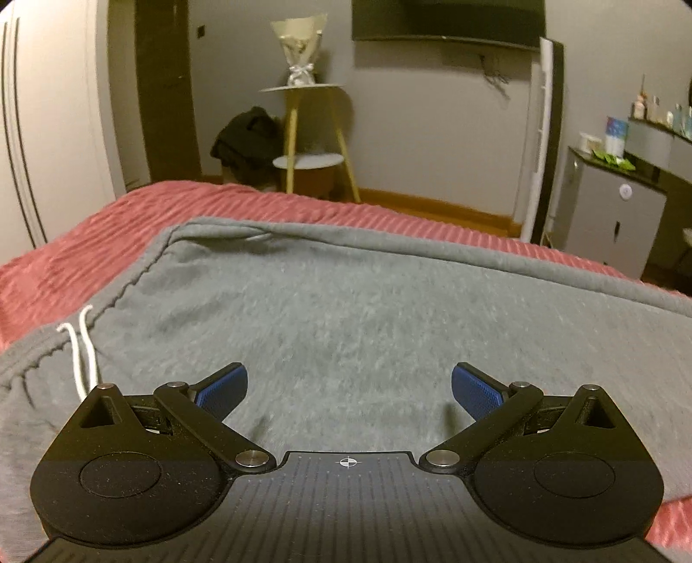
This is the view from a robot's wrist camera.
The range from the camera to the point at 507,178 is 147 centimetres.
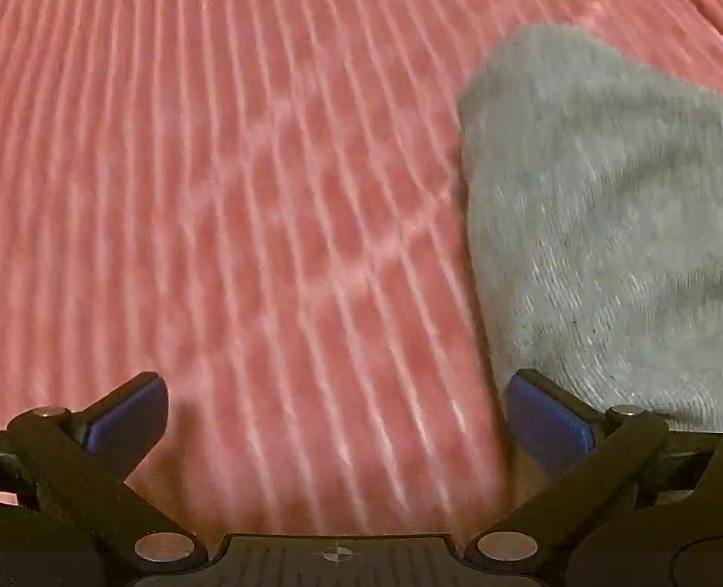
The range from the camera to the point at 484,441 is 18 centimetres.
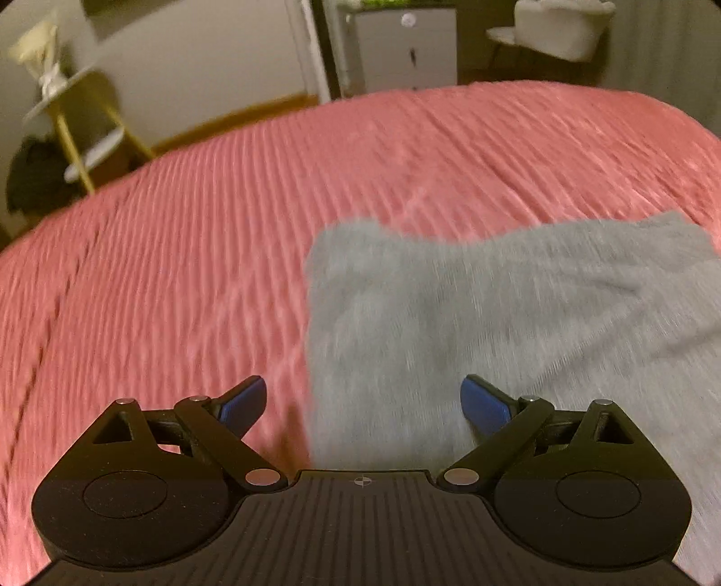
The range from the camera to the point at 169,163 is 40 centimetres.
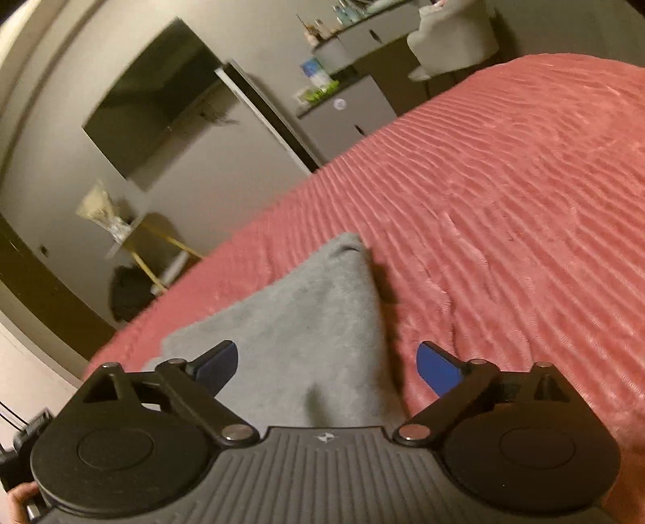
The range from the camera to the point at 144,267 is 171 centimetres.
